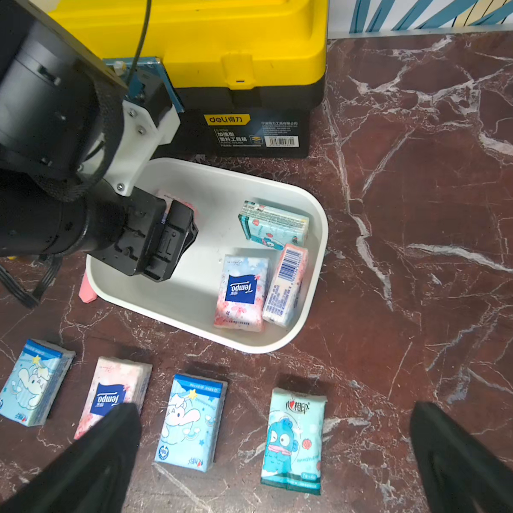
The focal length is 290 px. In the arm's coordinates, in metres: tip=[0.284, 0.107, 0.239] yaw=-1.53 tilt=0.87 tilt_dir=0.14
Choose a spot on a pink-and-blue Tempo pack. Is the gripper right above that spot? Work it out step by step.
Pink-and-blue Tempo pack: at (243, 291)
Where the gripper would land: (297, 394)
Error right in the picture: about -0.055 m
Error up in the picture: about 0.093 m
Picture right, in the arm's axes = (cos(yaw), sin(yaw)) = (cos(-1.53), sin(-1.53)) = (0.041, -0.999)
Picture up, in the arm's axes = (-sin(yaw), cos(yaw)) = (0.999, 0.041)
Move = error right * picture right + error up * picture up = -0.055 * (0.041, -0.999) + 0.093 * (0.999, 0.041) = (0.091, 0.059) m
New position = tip + move = (0.284, 0.107) + (0.091, 0.059) = (0.375, 0.166) m
Distance to move = sqrt(0.091^2 + 0.059^2) = 0.108 m
Lined up (within 0.02 m)? 0.108 >= 0.02, so no
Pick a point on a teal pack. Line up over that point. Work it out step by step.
Teal pack: at (272, 223)
Where the gripper would land: (297, 394)
Error right in the picture: about -0.022 m
Error up in the picture: about 0.155 m
Picture right, in the arm's axes = (cos(yaw), sin(yaw)) = (cos(-1.53), sin(-1.53)) = (0.041, -0.999)
Picture up, in the arm's axes = (-sin(yaw), cos(yaw)) = (0.999, 0.041)
Move = error right * picture right + error up * picture up = -0.022 * (0.041, -0.999) + 0.155 * (0.999, 0.041) = (0.154, 0.028) m
New position = tip + move = (0.284, 0.107) + (0.154, 0.028) = (0.438, 0.135) m
Distance to move = sqrt(0.154^2 + 0.028^2) = 0.157 m
Already lined up (within 0.02 m)? 0.157 >= 0.02, so no
